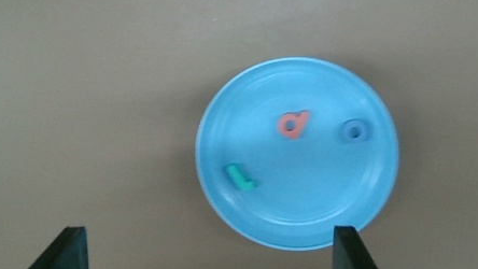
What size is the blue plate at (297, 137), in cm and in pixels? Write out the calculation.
Real span ≈ 20.0 cm
Edge pixels: (196, 154), (397, 154)
Span in the image = 397 − 196 = 201 px
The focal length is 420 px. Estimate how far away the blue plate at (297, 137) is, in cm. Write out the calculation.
Depth = focal length × real span ÷ span in the image = 420 × 20.0 ÷ 201 = 41.8 cm
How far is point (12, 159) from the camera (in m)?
0.467
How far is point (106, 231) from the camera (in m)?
0.466
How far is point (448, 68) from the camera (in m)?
0.419
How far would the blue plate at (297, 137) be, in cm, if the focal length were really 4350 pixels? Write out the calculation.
Depth = focal length × real span ÷ span in the image = 4350 × 20.0 ÷ 201 = 432.8 cm
